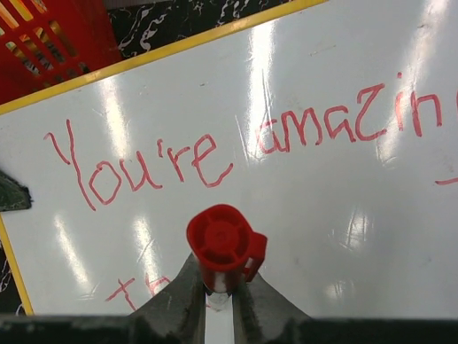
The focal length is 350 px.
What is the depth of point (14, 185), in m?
0.237
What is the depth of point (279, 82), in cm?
19.9
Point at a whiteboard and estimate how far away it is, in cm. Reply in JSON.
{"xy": [378, 204], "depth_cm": 19.9}
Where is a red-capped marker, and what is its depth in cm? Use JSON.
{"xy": [229, 250], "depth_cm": 6.6}
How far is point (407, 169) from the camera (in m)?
0.194
